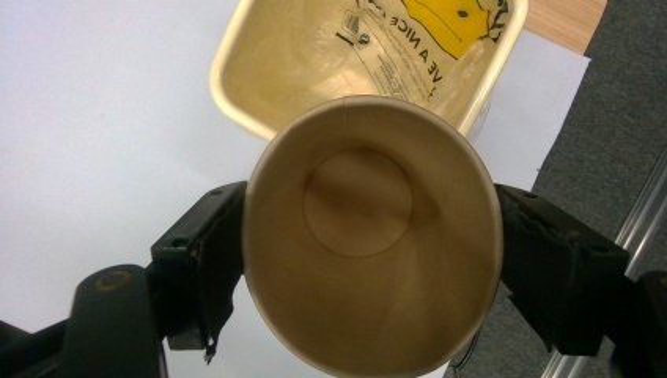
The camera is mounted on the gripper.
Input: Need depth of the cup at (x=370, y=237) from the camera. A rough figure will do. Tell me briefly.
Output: 17 centimeters or so.
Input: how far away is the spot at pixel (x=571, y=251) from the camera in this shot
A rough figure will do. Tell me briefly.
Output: 6 centimeters or so.
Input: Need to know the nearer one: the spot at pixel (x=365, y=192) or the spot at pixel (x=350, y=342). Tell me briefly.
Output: The spot at pixel (x=350, y=342) is closest.
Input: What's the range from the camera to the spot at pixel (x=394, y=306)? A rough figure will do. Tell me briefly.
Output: It's about 10 centimeters away.
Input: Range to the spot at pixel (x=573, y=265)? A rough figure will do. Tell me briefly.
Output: Looks like 6 centimeters.
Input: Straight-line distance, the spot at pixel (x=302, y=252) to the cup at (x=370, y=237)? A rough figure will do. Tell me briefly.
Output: Best guess: 5 centimeters.
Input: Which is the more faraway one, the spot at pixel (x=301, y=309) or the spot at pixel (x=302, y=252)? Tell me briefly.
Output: The spot at pixel (x=302, y=252) is the farther one.
